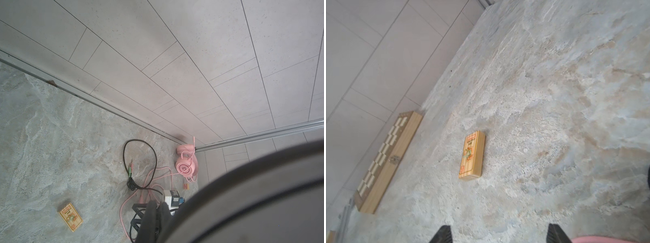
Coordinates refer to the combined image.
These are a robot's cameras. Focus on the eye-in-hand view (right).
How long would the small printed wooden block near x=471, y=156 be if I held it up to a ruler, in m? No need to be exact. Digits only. 0.06
